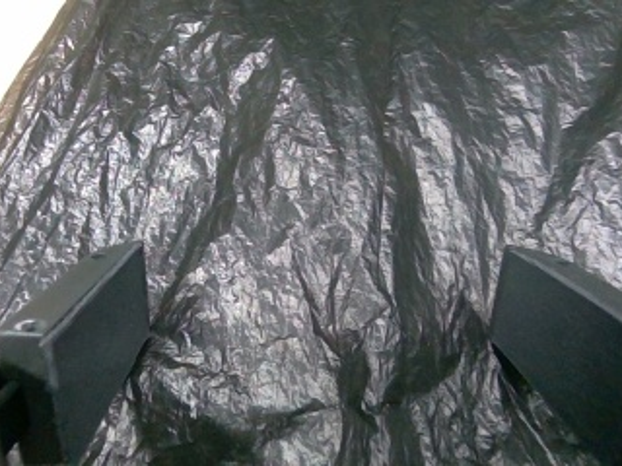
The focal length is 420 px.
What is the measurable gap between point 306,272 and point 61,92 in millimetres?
106

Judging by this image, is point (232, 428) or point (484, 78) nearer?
point (232, 428)

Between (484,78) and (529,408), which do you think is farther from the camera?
(484,78)

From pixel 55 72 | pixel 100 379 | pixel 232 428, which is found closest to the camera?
pixel 100 379

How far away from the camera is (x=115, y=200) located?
4.75 inches

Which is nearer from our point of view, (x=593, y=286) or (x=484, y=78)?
(x=593, y=286)

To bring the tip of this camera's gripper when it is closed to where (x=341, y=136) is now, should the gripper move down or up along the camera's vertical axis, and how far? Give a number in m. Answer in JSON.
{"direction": "up", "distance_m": 0.037}

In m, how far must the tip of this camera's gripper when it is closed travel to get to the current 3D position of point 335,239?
0.011

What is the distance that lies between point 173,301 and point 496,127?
0.369 ft

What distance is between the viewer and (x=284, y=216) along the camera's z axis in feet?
0.401

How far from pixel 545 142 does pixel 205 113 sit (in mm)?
109

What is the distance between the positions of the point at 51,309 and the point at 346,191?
8.7 centimetres

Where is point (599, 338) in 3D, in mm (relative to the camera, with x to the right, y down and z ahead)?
(45, 16, 69)

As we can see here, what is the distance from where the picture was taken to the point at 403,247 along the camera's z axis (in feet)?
0.391

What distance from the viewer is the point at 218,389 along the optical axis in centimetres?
10.2

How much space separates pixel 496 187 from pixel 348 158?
4.4 centimetres

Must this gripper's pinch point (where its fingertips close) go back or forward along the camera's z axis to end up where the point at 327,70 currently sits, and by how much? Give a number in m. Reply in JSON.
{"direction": "forward", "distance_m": 0.038}

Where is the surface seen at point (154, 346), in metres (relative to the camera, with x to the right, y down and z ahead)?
(-0.036, 0.026, 0.094)

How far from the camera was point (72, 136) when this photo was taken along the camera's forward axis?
0.428ft

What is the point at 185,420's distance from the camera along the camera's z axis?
0.099 metres

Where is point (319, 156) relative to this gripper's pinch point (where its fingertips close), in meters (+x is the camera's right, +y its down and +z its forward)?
(0.003, -0.030, 0.020)

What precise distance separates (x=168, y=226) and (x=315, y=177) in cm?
4.6

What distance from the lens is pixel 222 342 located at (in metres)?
0.107

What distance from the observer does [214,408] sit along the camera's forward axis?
0.100m

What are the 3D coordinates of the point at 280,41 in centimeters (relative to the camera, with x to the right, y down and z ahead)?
(-1.2, -7.2, 15.7)

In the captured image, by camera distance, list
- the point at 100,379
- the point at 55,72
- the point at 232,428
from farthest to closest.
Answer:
1. the point at 55,72
2. the point at 232,428
3. the point at 100,379

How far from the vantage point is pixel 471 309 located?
10.9 cm
